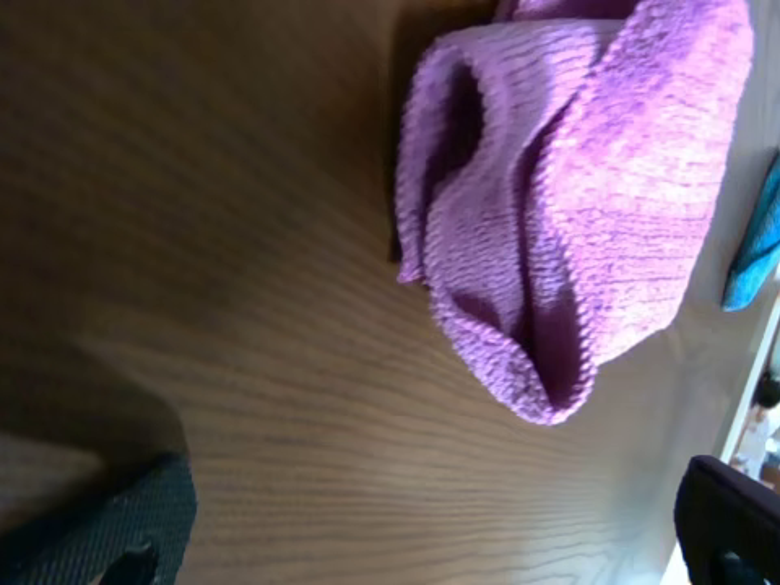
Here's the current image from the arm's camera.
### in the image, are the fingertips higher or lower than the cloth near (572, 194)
The fingertips are lower in the image.

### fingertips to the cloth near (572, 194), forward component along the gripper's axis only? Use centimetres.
Ignoring sideways offset, the cloth near (572, 194) is ahead of the fingertips along the gripper's axis by 5.9cm.

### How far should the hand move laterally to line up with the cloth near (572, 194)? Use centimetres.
I need to move sideways to line up with the cloth near (572, 194), and the move is 3.7cm to the right.

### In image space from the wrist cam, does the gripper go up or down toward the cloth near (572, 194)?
To face the cloth near (572, 194) head-on, the arm should shift in its camera frame up.

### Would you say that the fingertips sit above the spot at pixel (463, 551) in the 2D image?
Yes.

